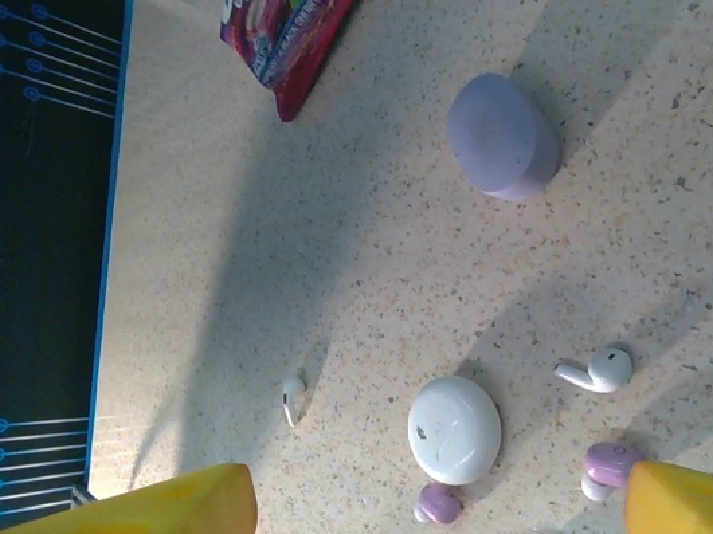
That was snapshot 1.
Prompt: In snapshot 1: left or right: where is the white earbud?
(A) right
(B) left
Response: A

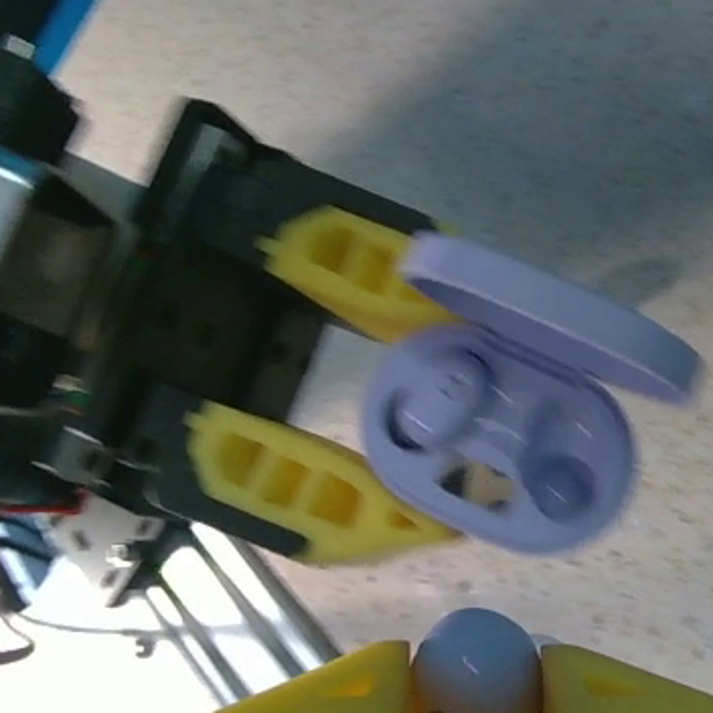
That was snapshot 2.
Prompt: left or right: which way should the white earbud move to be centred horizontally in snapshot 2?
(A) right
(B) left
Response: B

